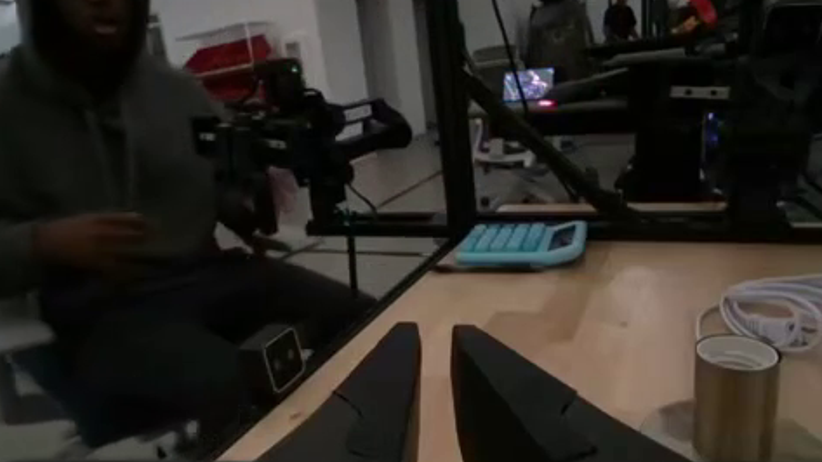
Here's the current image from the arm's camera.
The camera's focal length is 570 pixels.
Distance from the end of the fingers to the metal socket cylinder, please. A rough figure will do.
Distance is 25 cm.
